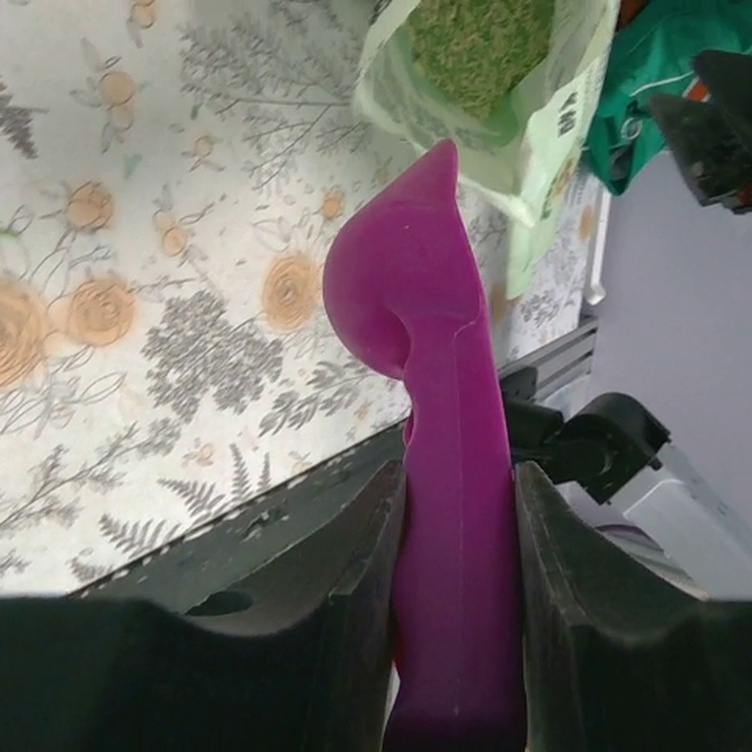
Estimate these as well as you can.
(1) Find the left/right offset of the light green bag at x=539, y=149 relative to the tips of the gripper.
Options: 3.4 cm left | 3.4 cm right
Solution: 3.4 cm right
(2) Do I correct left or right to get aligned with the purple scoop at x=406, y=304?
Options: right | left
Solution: left
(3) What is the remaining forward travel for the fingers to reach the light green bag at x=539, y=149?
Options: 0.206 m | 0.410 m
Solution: 0.206 m
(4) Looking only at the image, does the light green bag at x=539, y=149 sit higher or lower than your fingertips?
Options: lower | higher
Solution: higher
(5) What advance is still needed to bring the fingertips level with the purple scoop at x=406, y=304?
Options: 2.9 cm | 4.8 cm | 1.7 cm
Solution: 4.8 cm
